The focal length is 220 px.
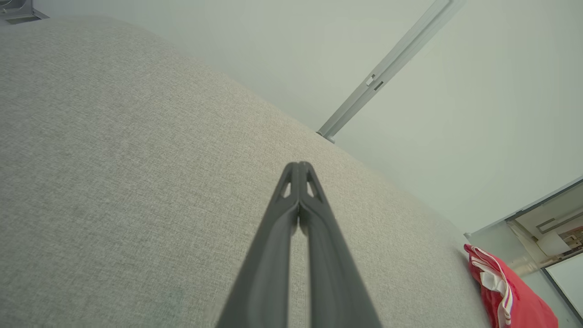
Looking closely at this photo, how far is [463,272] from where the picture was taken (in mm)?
460

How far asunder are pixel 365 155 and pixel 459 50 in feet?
1.456

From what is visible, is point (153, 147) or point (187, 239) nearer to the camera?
point (187, 239)

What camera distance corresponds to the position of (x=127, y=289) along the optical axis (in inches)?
5.78

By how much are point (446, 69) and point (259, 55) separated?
0.575 metres

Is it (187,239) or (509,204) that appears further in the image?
(509,204)

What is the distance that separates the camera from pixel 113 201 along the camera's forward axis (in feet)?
0.571

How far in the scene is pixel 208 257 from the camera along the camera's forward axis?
18.9 centimetres

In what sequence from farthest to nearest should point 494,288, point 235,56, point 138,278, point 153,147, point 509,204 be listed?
1. point 509,204
2. point 235,56
3. point 494,288
4. point 153,147
5. point 138,278

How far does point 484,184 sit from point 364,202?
2.893ft

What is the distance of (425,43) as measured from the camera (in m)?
0.636

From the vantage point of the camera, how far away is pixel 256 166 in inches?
11.39

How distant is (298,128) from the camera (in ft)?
1.439

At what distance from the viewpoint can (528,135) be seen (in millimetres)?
779

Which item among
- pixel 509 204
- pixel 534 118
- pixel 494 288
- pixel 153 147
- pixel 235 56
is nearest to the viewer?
pixel 153 147

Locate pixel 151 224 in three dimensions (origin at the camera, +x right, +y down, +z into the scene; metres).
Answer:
(-0.115, 0.056, 0.179)

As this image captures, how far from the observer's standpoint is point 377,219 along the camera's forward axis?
1.237 feet

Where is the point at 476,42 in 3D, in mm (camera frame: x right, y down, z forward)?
(534, -330, 622)

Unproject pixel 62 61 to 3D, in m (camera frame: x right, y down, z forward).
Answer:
(-0.254, -0.105, 0.233)

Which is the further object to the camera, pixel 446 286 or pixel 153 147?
pixel 446 286

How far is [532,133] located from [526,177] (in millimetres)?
237

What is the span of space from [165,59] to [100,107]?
0.157m

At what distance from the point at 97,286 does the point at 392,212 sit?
1.429 feet
